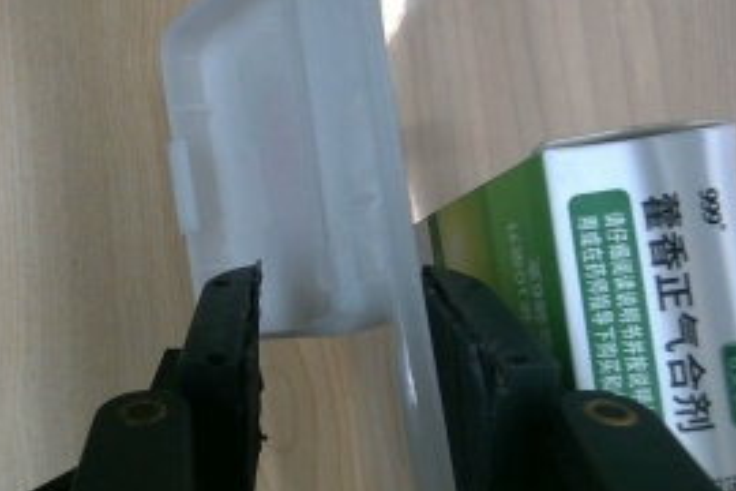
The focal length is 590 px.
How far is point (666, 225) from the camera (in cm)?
8.4
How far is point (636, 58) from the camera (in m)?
0.18
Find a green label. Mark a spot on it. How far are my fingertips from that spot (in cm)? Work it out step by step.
Where the fingertips would meet: at (334, 312), depth ≈ 11.2 cm
Green label: at (620, 339), depth ≈ 8.5 cm
Ahead = object depth - fingertip depth = 8.5 - 11.2 = -2.7 cm
Right of the fingertips ≈ 3.9 cm
Down from the fingertips ≈ 0.2 cm
Straight-line distance = sqrt(ahead^2 + right^2 + down^2) = sqrt((-2.7)^2 + 3.9^2 + 0.2^2) = 4.7 cm
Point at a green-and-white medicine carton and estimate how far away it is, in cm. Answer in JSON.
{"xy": [603, 233], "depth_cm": 8.4}
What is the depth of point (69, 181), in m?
0.18
